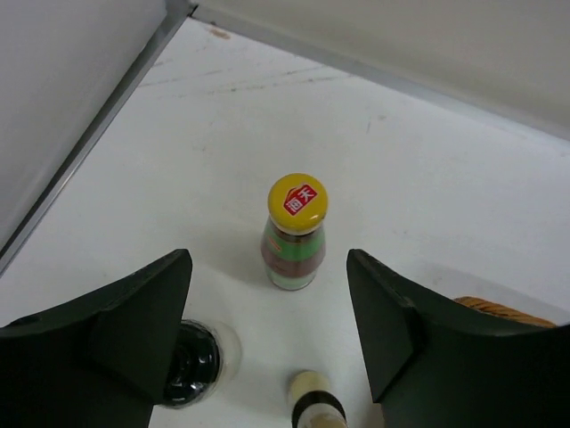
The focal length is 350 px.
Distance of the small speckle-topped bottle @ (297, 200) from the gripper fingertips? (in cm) 4.8
